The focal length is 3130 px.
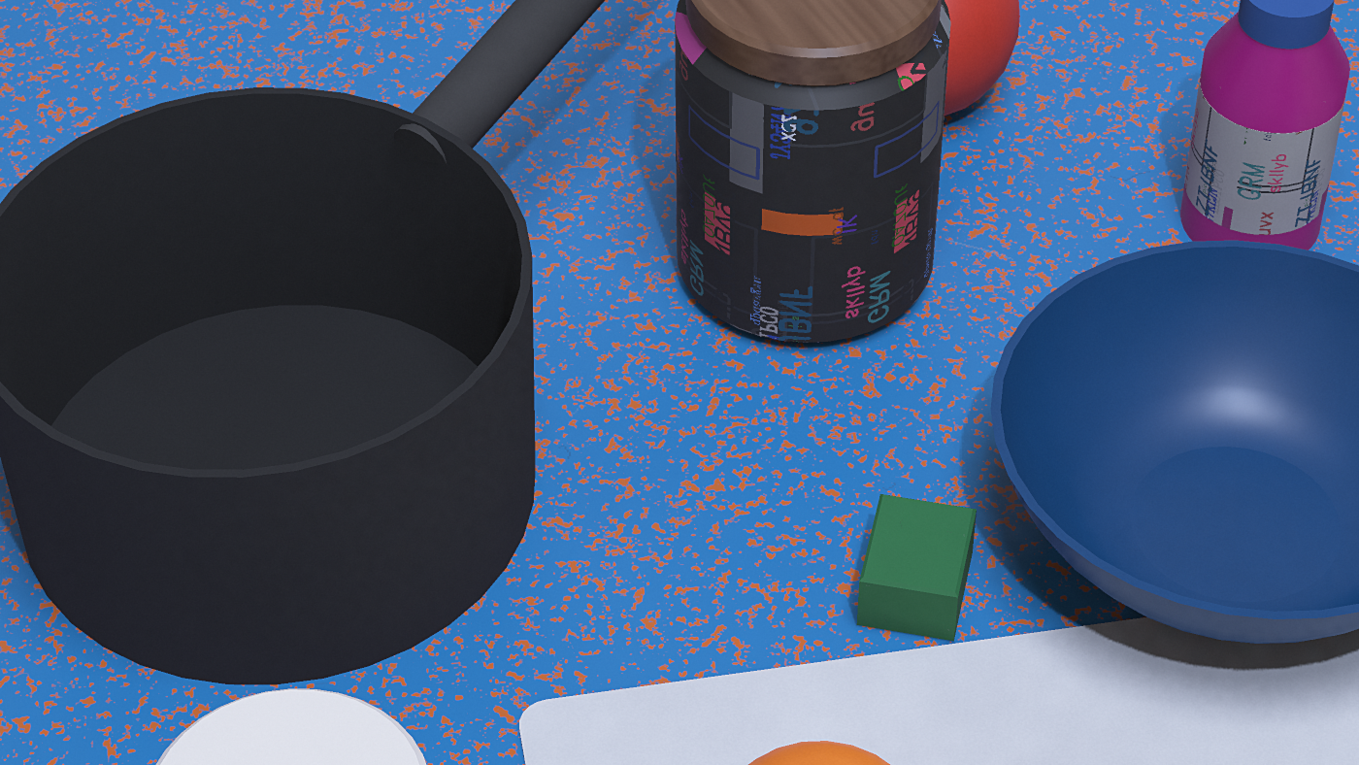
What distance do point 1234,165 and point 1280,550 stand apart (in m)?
0.144

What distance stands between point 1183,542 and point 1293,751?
0.083 m

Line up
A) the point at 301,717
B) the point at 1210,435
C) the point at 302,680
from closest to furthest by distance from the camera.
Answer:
the point at 301,717 < the point at 302,680 < the point at 1210,435

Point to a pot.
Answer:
(275, 350)

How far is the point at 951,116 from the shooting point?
1.131 m

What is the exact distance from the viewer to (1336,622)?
902 mm

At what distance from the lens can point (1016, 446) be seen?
37.93 inches

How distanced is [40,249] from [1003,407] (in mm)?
305

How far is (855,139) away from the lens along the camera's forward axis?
98.0 cm

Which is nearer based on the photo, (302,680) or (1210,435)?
(302,680)

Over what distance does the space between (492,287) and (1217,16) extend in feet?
1.083

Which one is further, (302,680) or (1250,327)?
(1250,327)

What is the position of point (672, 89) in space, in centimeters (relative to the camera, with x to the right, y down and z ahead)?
(-0.3, -10.7, 114.3)

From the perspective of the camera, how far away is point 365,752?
2.615ft

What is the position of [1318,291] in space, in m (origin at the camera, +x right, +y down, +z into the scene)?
(0.205, -0.029, 1.005)

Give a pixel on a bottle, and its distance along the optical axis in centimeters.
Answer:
(1266,125), 103.1 centimeters

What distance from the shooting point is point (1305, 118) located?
3.376 feet

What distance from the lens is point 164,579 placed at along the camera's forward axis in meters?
0.915

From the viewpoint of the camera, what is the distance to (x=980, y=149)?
44.03 inches
